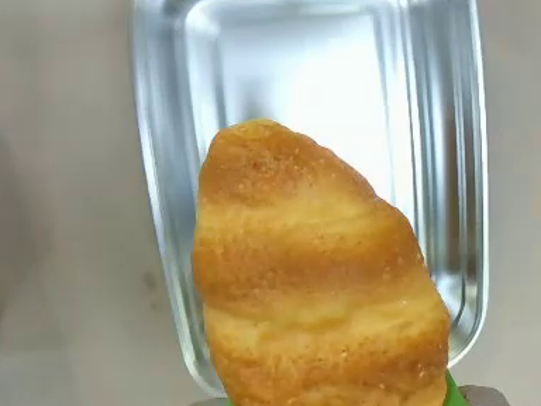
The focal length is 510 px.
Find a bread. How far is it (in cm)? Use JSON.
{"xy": [320, 331], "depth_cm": 9.8}
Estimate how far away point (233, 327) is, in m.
0.101
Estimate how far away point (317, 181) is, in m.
0.100
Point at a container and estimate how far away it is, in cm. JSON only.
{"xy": [306, 35], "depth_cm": 21.9}
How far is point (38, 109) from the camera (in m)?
0.215
